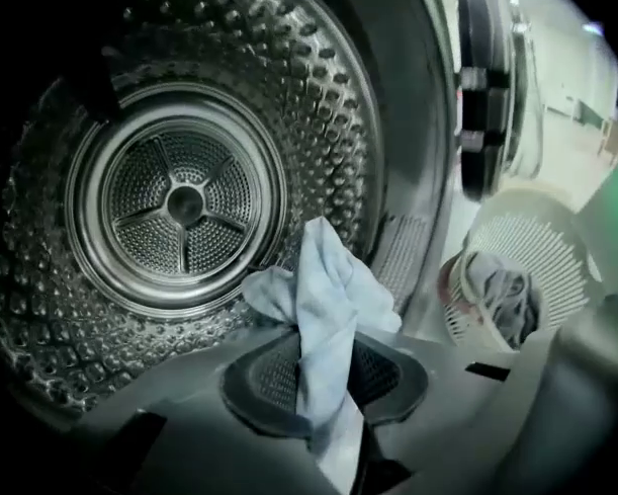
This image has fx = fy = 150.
> What's the camera depth reading for the spot at pixel (317, 240) (centimetres)?
Roughly 10.0 centimeters.
> Is the pale blue cloth seen at (324, 314) less than 6 centimeters away from where the picture was taken?
no
> Distance of the pale blue cloth seen at (324, 314) relative to the spot at pixel (405, 186) (centimetres)?
It's about 18.4 centimeters.
> Need depth of the spot at pixel (405, 186) from the camera. (in centimetres)
Roughly 16.9 centimeters.
> What is the depth value of the spot at pixel (398, 178) (centimetres)?
I'd estimate 17.2 centimeters.
> How far is the spot at pixel (401, 293) from where the picture was taken (centimetres)?
16.4 centimeters, roughly.
